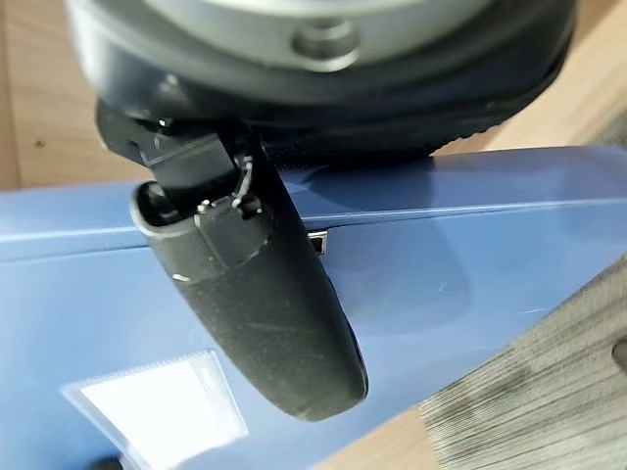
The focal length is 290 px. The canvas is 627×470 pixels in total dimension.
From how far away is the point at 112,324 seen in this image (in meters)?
0.093

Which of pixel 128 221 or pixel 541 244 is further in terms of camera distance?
pixel 541 244

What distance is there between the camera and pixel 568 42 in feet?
0.198

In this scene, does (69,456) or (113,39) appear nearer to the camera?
(113,39)

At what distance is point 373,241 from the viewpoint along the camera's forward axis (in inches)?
3.73

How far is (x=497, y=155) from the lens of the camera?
11.7 cm

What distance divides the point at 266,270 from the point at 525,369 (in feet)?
2.460

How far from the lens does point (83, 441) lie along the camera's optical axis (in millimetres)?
128

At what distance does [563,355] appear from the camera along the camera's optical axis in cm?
54.8

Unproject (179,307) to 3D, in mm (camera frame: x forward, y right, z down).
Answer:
(94, -43, 20)

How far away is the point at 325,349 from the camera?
7.6 centimetres

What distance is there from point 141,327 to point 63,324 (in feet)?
0.071

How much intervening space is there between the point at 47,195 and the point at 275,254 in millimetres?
68

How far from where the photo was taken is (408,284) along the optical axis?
11.2 cm

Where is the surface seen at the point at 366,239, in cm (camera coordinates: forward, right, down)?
(9.4, 1.7, -0.2)

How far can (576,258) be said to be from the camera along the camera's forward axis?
0.137 metres

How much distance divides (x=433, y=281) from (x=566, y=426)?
70.5cm

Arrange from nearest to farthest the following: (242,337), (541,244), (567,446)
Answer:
1. (242,337)
2. (541,244)
3. (567,446)

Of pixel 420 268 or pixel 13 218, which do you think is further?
pixel 420 268

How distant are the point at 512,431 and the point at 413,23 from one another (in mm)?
857

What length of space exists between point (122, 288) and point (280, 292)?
53mm

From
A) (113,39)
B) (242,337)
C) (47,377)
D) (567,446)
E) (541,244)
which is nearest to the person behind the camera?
(113,39)

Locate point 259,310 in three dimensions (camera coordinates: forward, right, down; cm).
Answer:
(6.6, -1.2, 1.5)
